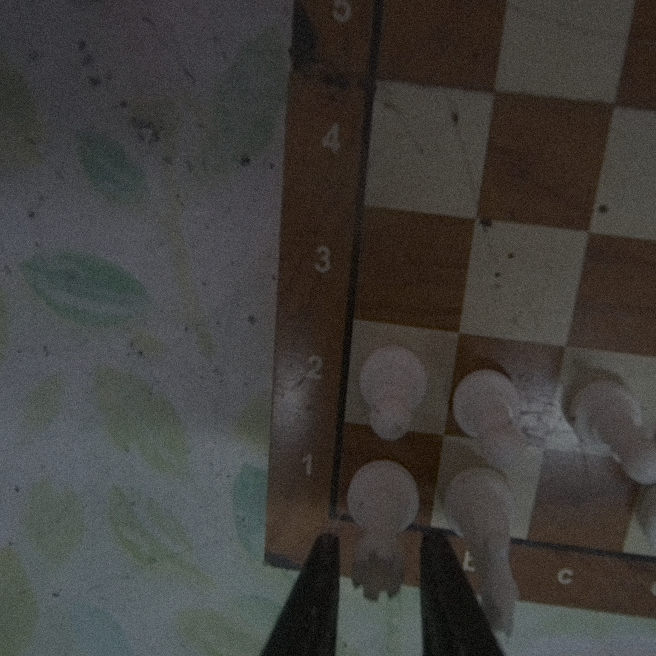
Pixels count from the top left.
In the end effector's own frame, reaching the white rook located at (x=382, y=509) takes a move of 1 millimeter to the right, 1 millimeter up and 13 millimeters forward.
